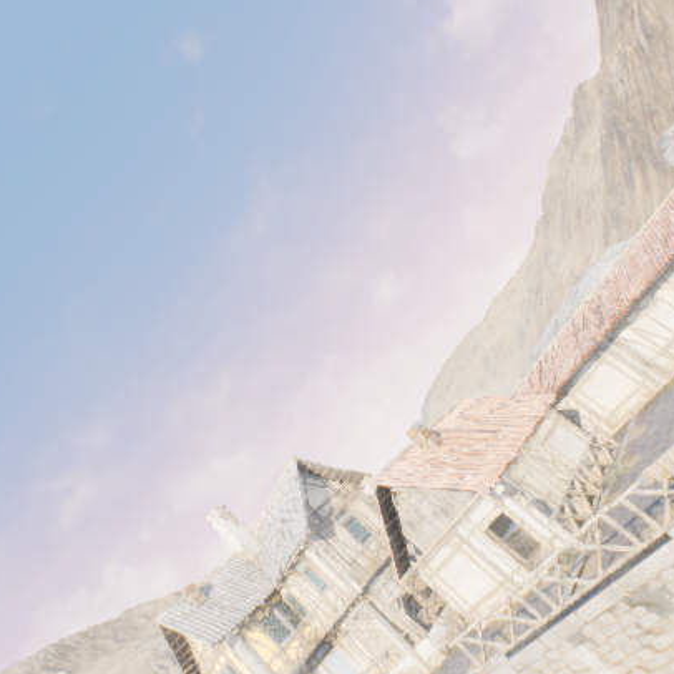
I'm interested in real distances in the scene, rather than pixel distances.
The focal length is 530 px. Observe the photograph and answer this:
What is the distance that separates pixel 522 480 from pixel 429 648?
8688mm

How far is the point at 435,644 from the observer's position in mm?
20257

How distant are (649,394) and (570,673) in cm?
1299

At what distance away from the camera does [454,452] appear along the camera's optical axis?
61.7ft

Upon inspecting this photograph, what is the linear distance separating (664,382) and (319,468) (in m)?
15.0

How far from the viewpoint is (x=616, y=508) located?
15.0 metres

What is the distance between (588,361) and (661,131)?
149ft

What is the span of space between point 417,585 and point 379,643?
2942mm

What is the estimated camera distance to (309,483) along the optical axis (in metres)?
24.4

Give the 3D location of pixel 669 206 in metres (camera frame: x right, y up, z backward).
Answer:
(13.39, 5.17, -21.62)

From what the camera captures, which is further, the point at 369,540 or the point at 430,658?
the point at 369,540

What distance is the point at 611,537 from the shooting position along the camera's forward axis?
13612 mm

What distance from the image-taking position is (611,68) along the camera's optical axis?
69749 mm

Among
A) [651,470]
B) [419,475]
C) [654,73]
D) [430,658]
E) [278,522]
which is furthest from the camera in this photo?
[654,73]

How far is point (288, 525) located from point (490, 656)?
1085 centimetres

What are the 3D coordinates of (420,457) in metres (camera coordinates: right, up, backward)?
(3.05, -4.44, -19.15)

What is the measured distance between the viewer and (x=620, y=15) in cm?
6767

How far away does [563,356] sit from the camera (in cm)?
2420

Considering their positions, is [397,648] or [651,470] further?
[397,648]

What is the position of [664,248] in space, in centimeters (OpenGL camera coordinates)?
(1229, 327, -2008)

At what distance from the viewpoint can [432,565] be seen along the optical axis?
1901cm

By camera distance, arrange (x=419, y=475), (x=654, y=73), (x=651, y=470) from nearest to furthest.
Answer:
(x=651, y=470), (x=419, y=475), (x=654, y=73)

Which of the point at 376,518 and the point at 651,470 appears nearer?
the point at 651,470
